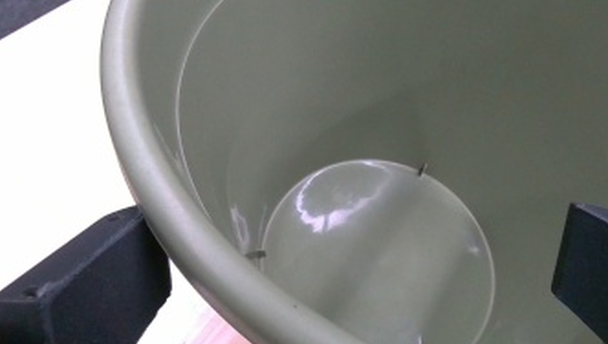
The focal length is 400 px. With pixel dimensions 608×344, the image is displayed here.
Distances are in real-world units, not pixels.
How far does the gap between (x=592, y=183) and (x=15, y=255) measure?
1.120ft

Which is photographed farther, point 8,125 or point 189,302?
point 8,125

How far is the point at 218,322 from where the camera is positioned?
0.252m

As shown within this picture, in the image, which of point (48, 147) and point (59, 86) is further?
point (59, 86)

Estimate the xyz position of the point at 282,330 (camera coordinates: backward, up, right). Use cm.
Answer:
(-6.3, -2.6, -0.3)

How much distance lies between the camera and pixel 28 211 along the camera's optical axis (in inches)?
11.45

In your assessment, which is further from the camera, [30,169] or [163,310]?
[30,169]

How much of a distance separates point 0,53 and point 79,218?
0.659ft

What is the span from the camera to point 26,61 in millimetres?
373

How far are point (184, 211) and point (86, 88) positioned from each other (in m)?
0.336

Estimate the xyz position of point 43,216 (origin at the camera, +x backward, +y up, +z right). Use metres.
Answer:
(-0.289, -0.032, -0.184)

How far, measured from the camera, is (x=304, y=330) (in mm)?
63

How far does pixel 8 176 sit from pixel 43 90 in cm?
8.8

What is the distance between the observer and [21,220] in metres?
0.287

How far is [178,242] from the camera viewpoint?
0.073 m

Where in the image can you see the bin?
(378, 152)

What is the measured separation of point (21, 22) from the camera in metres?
1.399

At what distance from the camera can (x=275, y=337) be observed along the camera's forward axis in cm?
6.4
